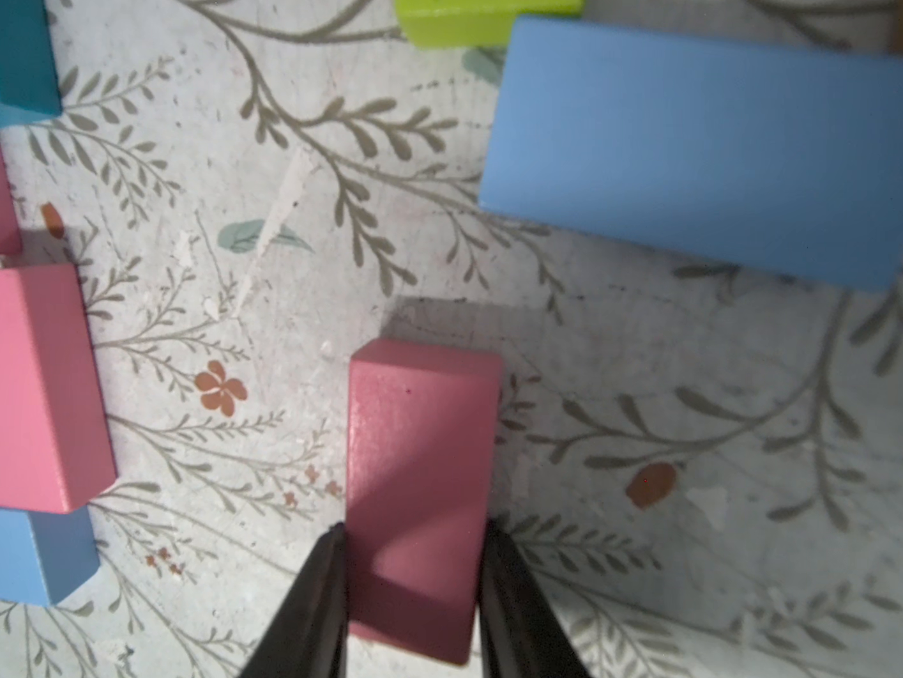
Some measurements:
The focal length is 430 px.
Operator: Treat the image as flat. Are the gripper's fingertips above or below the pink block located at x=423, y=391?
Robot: below
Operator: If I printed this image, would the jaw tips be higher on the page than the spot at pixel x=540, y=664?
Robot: yes
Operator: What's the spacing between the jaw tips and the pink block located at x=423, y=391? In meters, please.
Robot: 0.040
